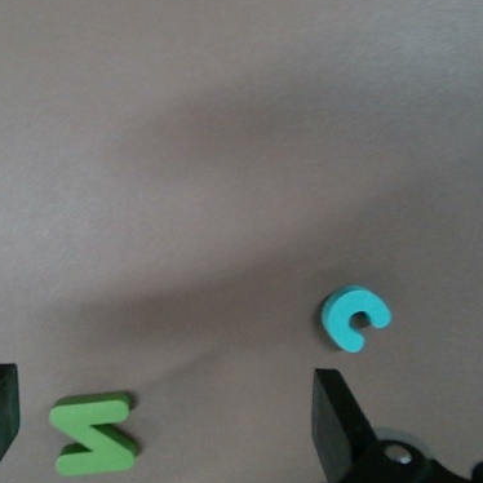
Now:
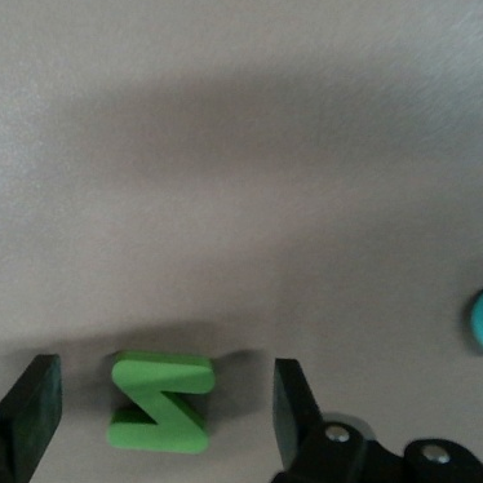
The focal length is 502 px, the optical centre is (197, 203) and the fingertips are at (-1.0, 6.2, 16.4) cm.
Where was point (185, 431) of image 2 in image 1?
[115, 454]
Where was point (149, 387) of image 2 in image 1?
[80, 423]
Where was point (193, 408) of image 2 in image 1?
[121, 434]
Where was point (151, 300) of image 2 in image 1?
[80, 344]
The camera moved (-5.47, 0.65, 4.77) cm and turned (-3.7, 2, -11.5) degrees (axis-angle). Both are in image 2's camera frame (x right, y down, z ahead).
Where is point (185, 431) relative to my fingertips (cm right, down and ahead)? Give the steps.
Match in image 1: (115, 454)
Lens distortion: small
Without the rotation = (115, 454) rotated by (3.7, -2, 11.5) degrees = (55, 394)
Parallax in x = 55 - 185 = -130 px
Pixels from centre = 55 - 197 = -142 px
Depth = (focal length × move right - pixels from centre × move ahead) / parallax = (502 × (-5.47) - (-142) × 4.77) / (-130) = (-2745.94 - (-677.34)) / (-130) = -2068.6 / (-130) = 15.9 cm
Right of the camera = (x - centre x) × depth / focal length = (185 - 197) × 15.9 / 502 = -0.4 cm
Down from the camera = (y - centre y) × depth / focal length = (431 - 203) × 15.9 / 502 = 7.2 cm
Offset = (right, down, depth) - fingertips = (-0.4, 7.2, 15.9) - (-1.0, 6.2, 16.4) = (0.6, 1.0, -0.5) cm
Between the fingers? maybe
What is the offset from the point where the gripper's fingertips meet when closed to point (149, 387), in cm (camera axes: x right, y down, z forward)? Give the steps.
Match in image 1: (80, 423)
Lens distortion: small
Without the rotation = (80, 423) rotated by (3.7, -2, 11.5) degrees = (27, 359)
Parallax in x = 27 - 149 = -122 px
Pixels from centre = 27 - 197 = -170 px
Depth = (focal length × move right - pixels from centre × move ahead) / parallax = (502 × (-5.47) - (-170) × 4.77) / (-122) = (-2745.94 - (-810.9)) / (-122) = -1935.04 / (-122) = 15.9 cm
Right of the camera = (x - centre x) × depth / focal length = (149 - 197) × 15.9 / 502 = -1.5 cm
Down from the camera = (y - centre y) × depth / focal length = (387 - 203) × 15.9 / 502 = 5.8 cm
Offset = (right, down, depth) - fingertips = (-1.5, 5.8, 15.9) - (-1.0, 6.2, 16.4) = (-0.5, -0.4, -0.5) cm
Between the fingers? yes
